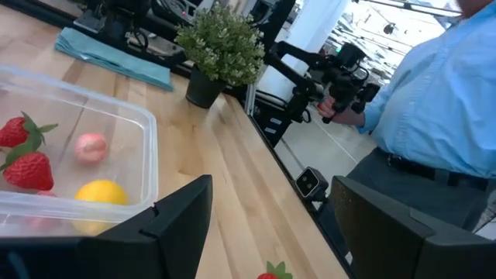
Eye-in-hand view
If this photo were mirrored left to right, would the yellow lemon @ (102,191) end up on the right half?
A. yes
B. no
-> A
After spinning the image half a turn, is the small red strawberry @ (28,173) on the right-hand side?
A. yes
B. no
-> A
